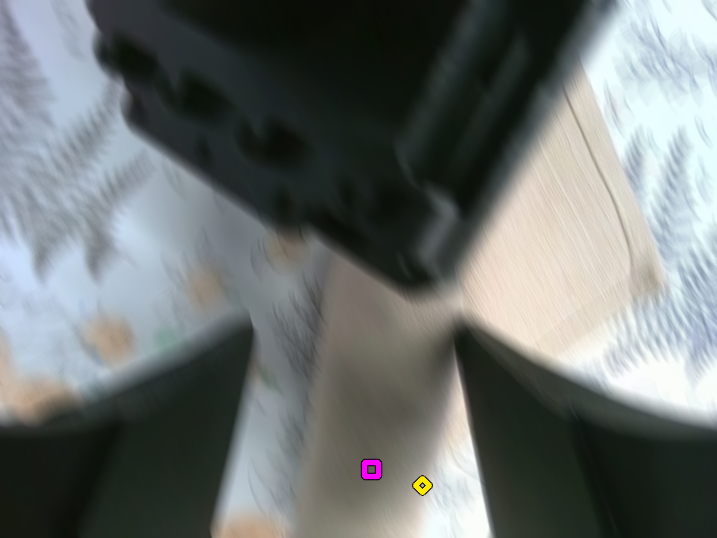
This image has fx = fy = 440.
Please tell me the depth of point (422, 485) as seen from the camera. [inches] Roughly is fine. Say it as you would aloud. six inches
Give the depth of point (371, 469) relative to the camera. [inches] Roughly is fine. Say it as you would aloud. six inches
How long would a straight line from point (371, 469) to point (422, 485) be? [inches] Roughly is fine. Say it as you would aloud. one inch
